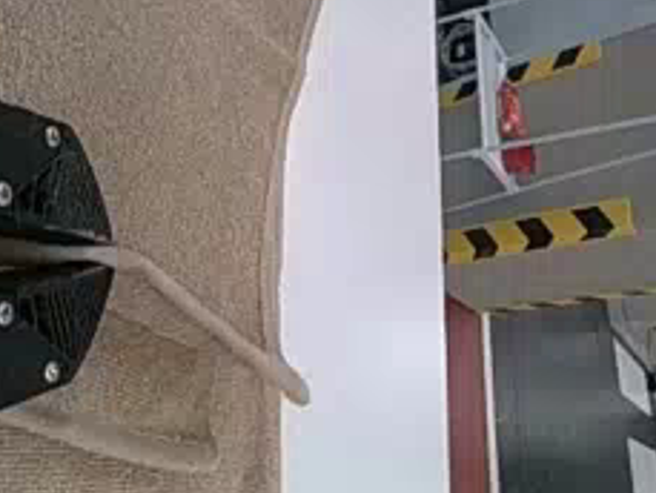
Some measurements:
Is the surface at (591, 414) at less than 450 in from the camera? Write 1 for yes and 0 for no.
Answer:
1
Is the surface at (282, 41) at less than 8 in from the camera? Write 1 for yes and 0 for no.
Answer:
0
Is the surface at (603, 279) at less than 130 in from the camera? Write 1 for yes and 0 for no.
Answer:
1
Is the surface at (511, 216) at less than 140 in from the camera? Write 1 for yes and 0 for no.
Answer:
1
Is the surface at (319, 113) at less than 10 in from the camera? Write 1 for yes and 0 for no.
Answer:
0
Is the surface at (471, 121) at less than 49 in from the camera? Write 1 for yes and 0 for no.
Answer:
0
